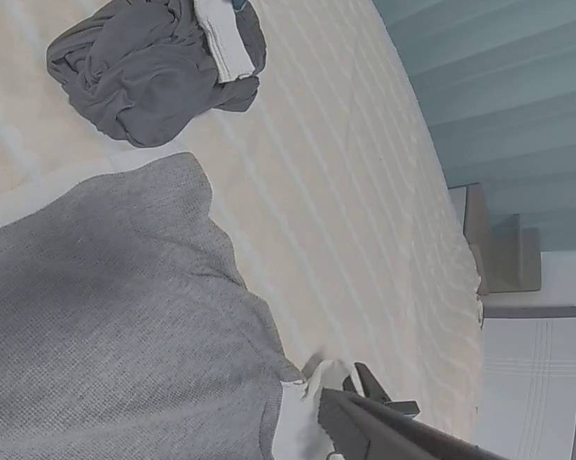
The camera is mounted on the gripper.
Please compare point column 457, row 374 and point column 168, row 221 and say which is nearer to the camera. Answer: point column 168, row 221
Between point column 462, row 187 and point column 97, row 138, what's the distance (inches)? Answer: 64.7in
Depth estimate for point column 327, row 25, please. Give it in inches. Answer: 27.9in
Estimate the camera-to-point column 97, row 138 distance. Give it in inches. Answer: 11.5in
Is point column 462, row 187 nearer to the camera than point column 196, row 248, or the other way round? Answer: point column 196, row 248
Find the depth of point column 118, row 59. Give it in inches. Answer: 10.5in
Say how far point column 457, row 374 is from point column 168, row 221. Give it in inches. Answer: 35.0in
